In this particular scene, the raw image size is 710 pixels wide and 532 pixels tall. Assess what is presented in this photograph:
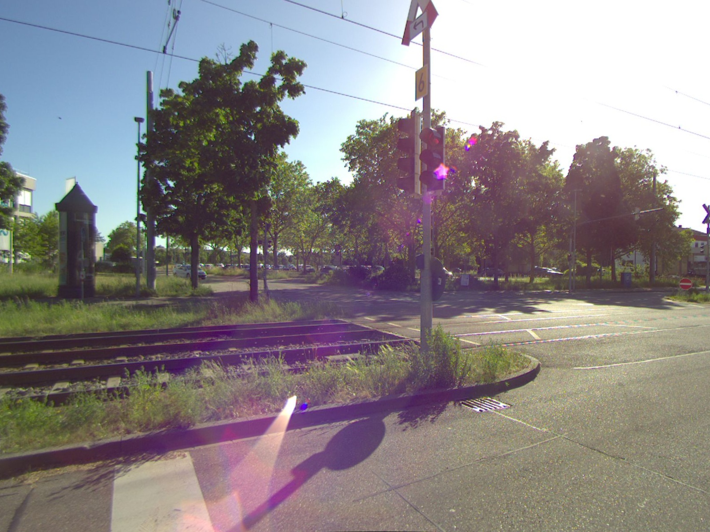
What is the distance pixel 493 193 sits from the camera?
35.6 metres

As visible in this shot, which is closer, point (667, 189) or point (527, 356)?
point (527, 356)

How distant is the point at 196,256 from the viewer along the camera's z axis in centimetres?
2648

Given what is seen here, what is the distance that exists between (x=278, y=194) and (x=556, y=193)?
30.1m

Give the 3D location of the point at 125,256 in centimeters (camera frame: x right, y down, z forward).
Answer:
(-3575, -135, 7087)

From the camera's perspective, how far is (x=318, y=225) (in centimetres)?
7466

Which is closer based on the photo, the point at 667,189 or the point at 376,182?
the point at 376,182

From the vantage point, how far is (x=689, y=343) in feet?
28.3

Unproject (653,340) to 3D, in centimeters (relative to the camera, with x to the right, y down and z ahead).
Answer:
(653, 156, 915)

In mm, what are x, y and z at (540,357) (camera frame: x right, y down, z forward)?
(3051, 1450, 6973)

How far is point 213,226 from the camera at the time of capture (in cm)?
2851

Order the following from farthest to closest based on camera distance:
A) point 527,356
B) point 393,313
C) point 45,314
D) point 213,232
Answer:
point 213,232
point 393,313
point 45,314
point 527,356

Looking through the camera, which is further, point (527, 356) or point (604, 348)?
point (604, 348)

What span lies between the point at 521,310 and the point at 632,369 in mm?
8917

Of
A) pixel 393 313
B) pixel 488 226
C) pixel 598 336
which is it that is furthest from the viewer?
pixel 488 226

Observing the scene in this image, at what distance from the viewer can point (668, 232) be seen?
46.2 m

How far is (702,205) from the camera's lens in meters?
25.9

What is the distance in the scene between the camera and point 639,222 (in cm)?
4175

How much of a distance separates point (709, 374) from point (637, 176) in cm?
4844

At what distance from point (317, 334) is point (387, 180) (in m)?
22.8

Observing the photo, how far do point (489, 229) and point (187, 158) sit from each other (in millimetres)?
29766

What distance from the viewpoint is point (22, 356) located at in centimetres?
789

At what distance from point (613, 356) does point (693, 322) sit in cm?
729
